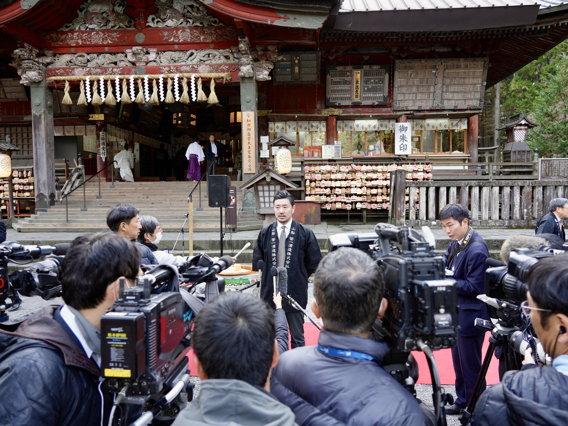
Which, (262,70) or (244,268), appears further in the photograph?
(262,70)

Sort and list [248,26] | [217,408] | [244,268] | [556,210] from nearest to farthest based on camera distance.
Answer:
[217,408], [556,210], [244,268], [248,26]

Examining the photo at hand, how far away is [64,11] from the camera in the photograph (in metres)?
11.1

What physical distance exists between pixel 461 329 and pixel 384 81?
1229 centimetres

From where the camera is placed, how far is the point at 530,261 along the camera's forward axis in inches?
61.2

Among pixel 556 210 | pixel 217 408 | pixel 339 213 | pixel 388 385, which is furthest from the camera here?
pixel 339 213

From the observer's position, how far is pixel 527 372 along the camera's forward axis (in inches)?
50.7

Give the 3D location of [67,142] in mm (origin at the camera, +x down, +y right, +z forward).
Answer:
(-3135, -9594, 16703)

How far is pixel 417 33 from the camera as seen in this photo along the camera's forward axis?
11625 millimetres

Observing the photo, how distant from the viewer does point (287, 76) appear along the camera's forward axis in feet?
44.7

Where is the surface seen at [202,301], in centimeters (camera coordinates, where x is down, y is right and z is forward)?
(49, -45, 210)

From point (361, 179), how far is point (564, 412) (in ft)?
36.4

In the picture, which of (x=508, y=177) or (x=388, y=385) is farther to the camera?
(x=508, y=177)

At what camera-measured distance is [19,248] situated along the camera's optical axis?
7.13 feet

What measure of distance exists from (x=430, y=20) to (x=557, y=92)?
11718 mm

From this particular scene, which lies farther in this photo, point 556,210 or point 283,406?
point 556,210

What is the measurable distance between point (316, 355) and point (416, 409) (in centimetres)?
41

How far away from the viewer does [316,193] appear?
12070 millimetres

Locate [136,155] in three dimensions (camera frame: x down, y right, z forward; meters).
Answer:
(-2.82, -7.33, 18.67)

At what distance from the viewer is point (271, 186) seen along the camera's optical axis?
36.4ft

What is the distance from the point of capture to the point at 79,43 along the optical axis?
11461 millimetres

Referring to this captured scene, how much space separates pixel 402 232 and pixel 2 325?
69.5 inches

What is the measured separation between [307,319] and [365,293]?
4.35 m
